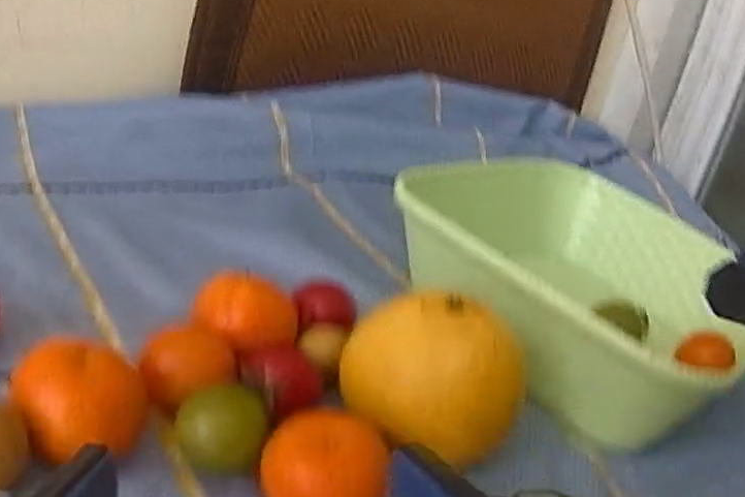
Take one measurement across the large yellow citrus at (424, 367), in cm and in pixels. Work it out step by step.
Physical size ~ 6.2 cm
Endpoints: (350, 333), (519, 412)
Apparent size = sqrt((519 - 350)**2 + (412 - 333)**2) = 187 px
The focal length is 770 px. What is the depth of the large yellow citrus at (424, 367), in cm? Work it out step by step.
Distance from the camera = focal length * physical size / apparent size = 770 * 6.2 / 187 = 25.5 cm
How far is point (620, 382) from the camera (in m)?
0.256
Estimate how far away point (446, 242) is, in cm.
30.6
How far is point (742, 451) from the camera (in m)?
0.297
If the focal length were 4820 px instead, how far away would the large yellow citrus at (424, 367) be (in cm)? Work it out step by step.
Distance from the camera = focal length * physical size / apparent size = 4820 * 6.2 / 187 = 159.8 cm
